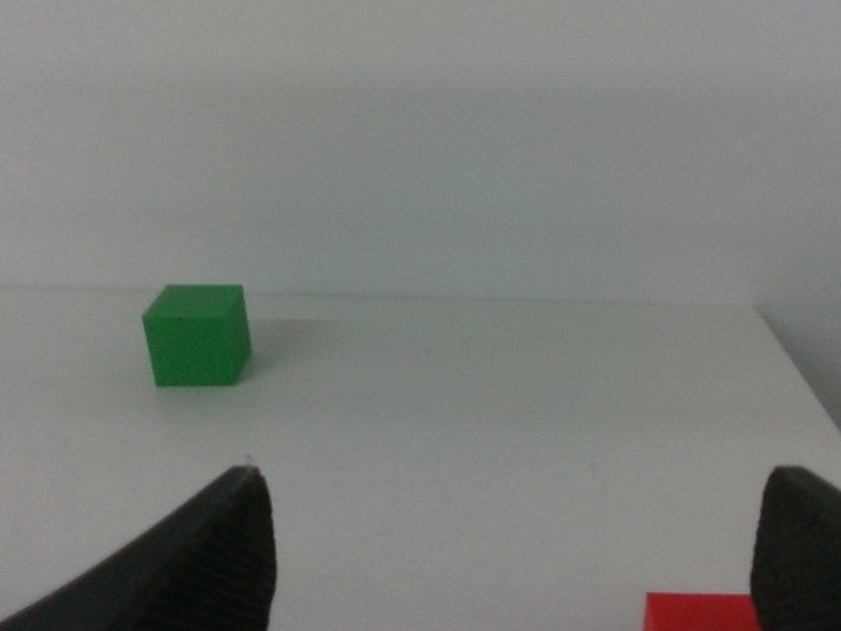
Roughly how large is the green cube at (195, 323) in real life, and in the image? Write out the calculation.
Real span: about 6.7 cm
Edge pixels: (195, 285), (197, 383)
Span in pixels = sqrt((197 - 195)^2 + (383 - 285)^2) = 98 px
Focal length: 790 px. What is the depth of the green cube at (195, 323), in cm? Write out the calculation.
Distance = focal length * real span / span in pixels = 790 * 6.7 / 98 = 54.0 cm
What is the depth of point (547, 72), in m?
0.581
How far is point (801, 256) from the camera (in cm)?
64.0
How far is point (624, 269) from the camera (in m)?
0.649
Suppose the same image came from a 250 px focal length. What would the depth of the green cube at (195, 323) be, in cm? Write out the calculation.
Distance = focal length * real span / span in pixels = 250 * 6.7 / 98 = 17.1 cm
